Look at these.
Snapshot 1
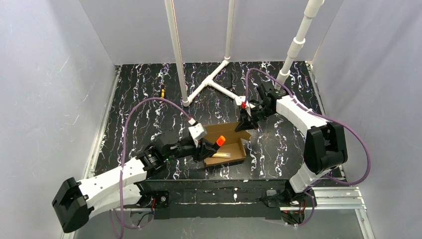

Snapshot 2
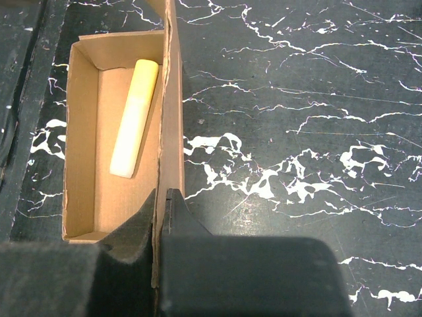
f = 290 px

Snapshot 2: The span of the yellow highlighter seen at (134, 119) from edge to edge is 23 mm.
